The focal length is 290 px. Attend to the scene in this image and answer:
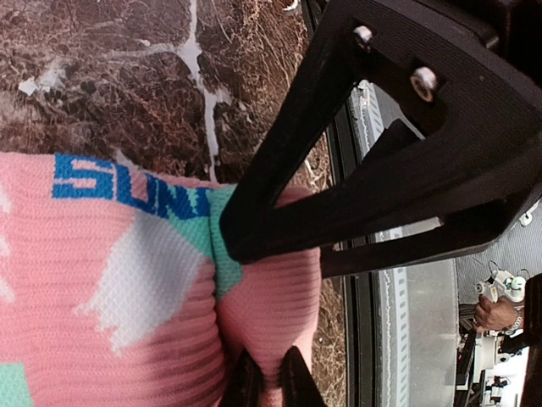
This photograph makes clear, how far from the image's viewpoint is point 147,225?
0.222 feet

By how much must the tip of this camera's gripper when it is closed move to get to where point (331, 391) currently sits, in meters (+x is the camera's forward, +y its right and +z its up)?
(0.057, 0.039, -0.061)

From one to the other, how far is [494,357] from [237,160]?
937 mm

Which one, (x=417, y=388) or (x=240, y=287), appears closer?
(x=240, y=287)

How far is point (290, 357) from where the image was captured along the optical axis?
7.8 cm

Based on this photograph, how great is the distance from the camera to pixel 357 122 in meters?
0.249

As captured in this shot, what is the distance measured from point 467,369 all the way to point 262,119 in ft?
2.344

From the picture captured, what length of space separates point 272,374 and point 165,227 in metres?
0.052

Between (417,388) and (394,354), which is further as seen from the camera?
(417,388)

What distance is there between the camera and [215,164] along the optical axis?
0.122 metres

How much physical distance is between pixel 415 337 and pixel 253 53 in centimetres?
30.5

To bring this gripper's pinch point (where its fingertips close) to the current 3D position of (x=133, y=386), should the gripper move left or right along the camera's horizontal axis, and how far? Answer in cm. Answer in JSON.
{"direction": "left", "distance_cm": 3.1}

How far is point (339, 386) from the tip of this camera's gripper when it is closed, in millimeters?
99

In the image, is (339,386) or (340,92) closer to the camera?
(340,92)

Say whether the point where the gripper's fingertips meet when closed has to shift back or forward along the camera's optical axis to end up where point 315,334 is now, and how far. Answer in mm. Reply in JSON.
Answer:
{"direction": "forward", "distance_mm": 56}

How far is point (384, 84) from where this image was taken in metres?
0.067

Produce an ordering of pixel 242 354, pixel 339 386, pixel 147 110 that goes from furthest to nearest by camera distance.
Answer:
pixel 339 386 → pixel 147 110 → pixel 242 354

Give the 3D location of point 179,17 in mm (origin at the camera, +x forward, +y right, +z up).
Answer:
(121, -43, 94)

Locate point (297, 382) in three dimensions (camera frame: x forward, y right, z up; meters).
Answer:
(0.065, 0.009, -0.045)

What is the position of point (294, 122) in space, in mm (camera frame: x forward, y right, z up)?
(72, 8, 21)

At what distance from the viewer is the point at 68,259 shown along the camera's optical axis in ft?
0.160

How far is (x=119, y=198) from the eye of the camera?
0.061 metres

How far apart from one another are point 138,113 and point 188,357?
0.278ft

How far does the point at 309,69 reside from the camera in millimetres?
69

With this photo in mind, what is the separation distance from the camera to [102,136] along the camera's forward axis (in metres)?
0.087

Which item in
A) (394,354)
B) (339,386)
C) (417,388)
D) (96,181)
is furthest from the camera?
(417,388)

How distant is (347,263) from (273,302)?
0.110 feet
